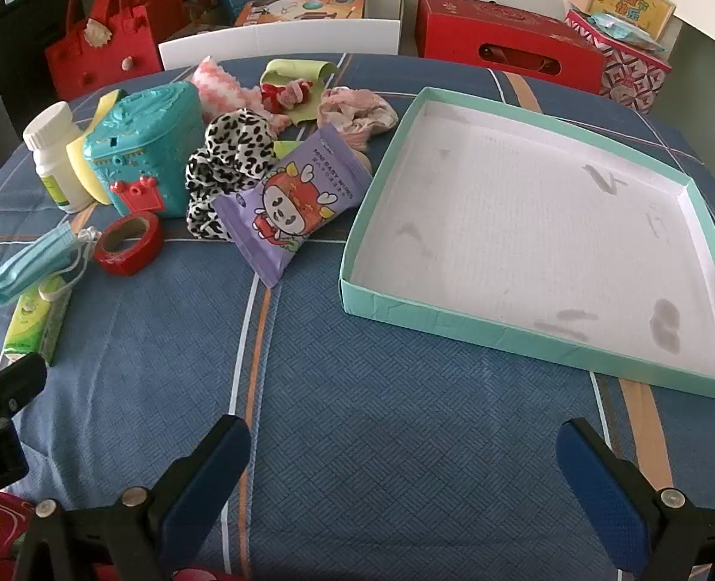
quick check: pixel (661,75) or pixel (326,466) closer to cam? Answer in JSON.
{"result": "pixel (326,466)"}
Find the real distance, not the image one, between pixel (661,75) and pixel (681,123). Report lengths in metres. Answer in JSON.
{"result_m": 0.407}
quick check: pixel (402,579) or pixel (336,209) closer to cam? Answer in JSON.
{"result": "pixel (402,579)"}
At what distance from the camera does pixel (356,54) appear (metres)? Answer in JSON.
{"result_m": 0.439}
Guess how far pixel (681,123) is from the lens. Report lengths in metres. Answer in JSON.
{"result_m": 0.697}
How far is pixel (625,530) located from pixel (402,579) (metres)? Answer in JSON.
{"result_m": 0.114}
